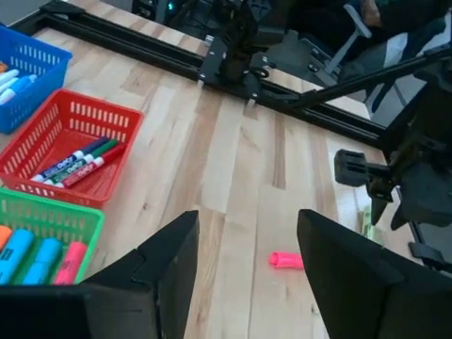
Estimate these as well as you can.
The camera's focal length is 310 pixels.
What's the lateral misalignment of the red basket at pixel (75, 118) relative to the jaws (centimetres)? Reply in plain English.
Answer: It's 20.8 cm left.
What distance lies between the blue marker at pixel (2, 269) and the tips of the gripper (centimetres)? Reply in plain English.
Answer: Around 26.2 cm to the blue marker at pixel (2, 269).
Teleop check — nudging the hand 70 cm forward, would it still be short of the red basket? Return a boolean.
Answer: False
